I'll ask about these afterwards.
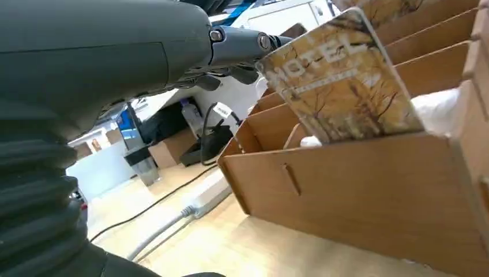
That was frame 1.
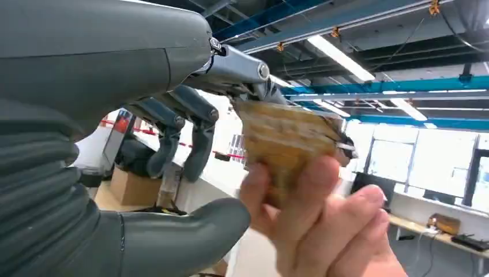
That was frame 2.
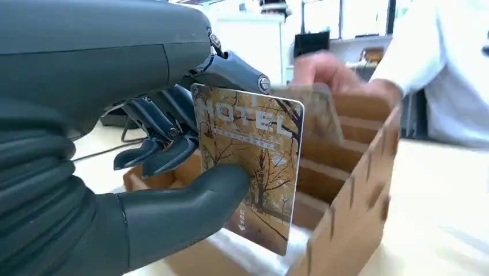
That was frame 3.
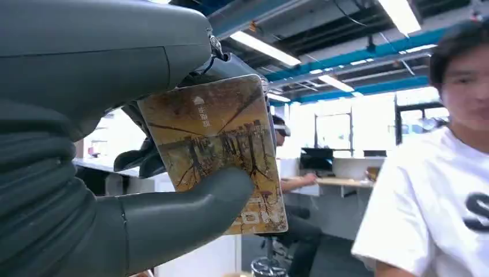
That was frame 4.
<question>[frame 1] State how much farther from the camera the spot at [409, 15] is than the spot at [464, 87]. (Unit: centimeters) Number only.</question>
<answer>6.1</answer>
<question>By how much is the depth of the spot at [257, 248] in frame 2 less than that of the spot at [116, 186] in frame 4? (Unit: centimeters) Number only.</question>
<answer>59.9</answer>
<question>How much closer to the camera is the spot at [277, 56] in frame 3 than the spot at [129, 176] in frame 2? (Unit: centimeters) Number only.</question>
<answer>38.1</answer>
